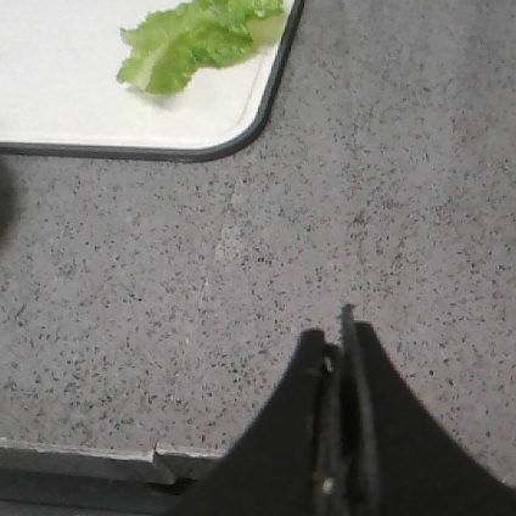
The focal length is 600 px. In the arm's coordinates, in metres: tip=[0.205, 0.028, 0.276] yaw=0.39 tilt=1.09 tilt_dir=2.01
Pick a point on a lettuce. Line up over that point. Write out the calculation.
Lettuce: pixel (207, 32)
Spot straight below the gripper: below the image
Error right in the image: about -0.112 m
Error up in the image: about 0.363 m
Image right, in the arm's axes = (cos(yaw), sin(yaw)) = (cos(0.39), sin(0.39)) = (0.925, 0.380)
Image up, in the arm's axes = (-sin(yaw), cos(yaw)) = (-0.380, 0.925)
Move = error right * image right + error up * image up = -0.112 * (0.925, 0.380) + 0.363 * (-0.380, 0.925) = (-0.242, 0.293) m
Goal = tip + move = (0.205, 0.028) + (-0.242, 0.293) = (-0.037, 0.321) m
Distance to move = sqrt((-0.242)^2 + 0.293^2) = 0.380 m
Lined up to begin with (within 0.02 m)? 0.380 >= 0.02, so no
